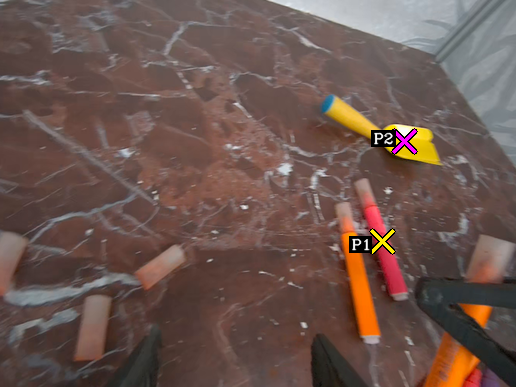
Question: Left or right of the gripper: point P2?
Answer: right

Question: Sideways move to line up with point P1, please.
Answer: right 16.7 cm

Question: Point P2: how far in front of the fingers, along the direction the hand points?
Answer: 33.8 cm

